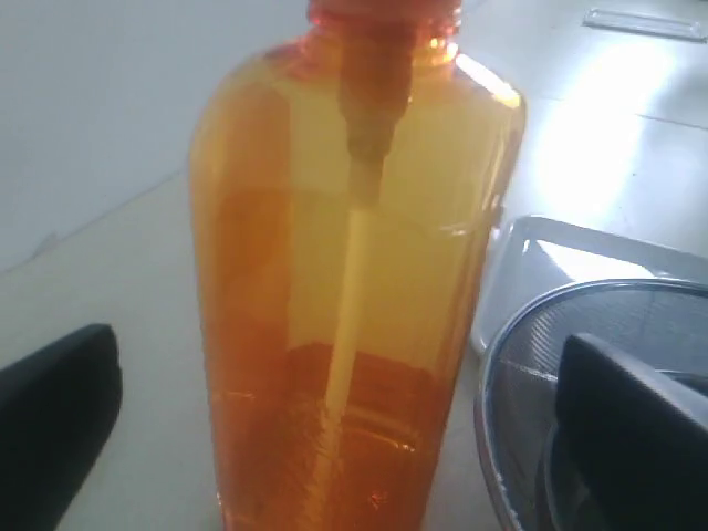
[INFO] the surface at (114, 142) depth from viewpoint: 43.2 centimeters.
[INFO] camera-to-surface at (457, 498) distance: 26.0 centimeters.
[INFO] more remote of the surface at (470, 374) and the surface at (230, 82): The surface at (230, 82).
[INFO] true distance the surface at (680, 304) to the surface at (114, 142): 39.8 centimeters.
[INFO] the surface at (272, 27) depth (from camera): 58.4 centimeters.
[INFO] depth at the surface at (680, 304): 26.5 centimeters.
